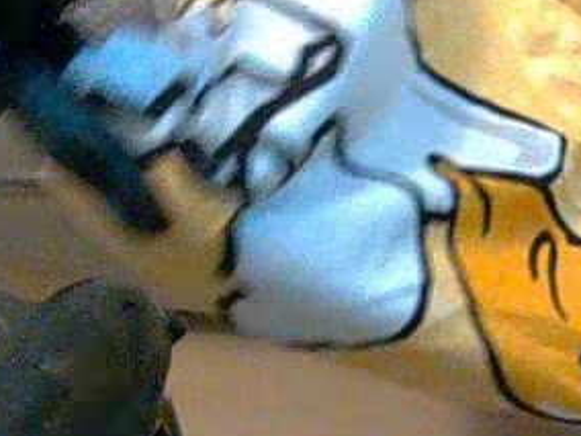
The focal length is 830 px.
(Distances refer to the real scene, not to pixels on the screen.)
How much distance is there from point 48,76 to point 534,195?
22.1 centimetres

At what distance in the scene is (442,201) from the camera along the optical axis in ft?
1.119

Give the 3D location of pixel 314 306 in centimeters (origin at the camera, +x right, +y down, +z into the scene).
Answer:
(0.9, 3.3, 30.9)

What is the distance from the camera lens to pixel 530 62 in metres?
0.420

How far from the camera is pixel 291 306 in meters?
0.307

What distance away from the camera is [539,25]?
0.426 m

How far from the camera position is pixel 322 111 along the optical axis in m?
0.291

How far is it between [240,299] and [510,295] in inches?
5.09

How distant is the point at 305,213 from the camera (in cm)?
29.8

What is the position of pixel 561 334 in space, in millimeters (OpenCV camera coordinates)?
(125, 54, 369)

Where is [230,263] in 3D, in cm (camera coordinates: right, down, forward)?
(-2.0, 1.6, 28.7)

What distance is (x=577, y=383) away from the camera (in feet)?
1.222

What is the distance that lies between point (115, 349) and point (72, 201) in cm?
20.2

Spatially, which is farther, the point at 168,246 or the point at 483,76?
the point at 483,76

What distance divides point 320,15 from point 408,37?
0.042 metres

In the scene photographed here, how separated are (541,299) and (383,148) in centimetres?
11.1

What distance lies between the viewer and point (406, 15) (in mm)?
322

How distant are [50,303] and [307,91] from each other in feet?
0.673

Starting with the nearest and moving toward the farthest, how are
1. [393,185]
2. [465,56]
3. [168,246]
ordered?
1. [168,246]
2. [393,185]
3. [465,56]

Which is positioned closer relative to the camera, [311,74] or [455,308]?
[311,74]

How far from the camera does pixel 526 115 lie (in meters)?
0.393

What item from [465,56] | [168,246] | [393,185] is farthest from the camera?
[465,56]
